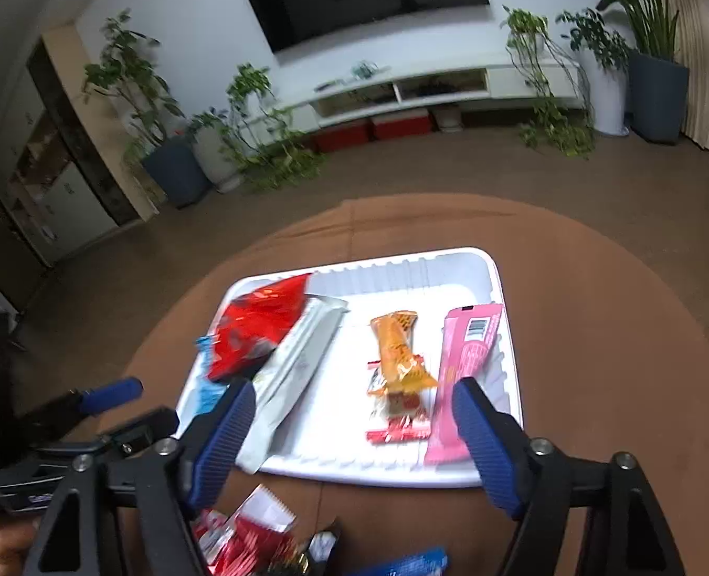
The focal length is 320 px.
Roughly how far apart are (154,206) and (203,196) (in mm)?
716

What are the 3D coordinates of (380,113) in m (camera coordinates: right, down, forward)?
(0.163, -1.071, 1.767)

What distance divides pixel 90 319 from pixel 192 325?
85.67 inches

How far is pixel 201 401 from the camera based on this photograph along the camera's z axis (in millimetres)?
247

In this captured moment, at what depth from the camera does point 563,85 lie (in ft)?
4.321

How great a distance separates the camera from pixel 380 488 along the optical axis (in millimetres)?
196

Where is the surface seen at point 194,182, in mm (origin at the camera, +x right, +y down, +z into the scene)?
(-1248, -828, 2206)

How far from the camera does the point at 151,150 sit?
2115mm

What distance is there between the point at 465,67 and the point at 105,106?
9.558 feet

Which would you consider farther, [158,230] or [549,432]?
[158,230]

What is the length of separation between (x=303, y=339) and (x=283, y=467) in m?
0.103

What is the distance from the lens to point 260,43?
1.668 m

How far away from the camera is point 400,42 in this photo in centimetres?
159.9

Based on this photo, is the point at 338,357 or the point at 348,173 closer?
the point at 338,357

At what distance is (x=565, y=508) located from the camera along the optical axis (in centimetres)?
4.6

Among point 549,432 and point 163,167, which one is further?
point 163,167

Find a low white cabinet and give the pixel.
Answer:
(436, 86)

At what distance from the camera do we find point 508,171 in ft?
4.330
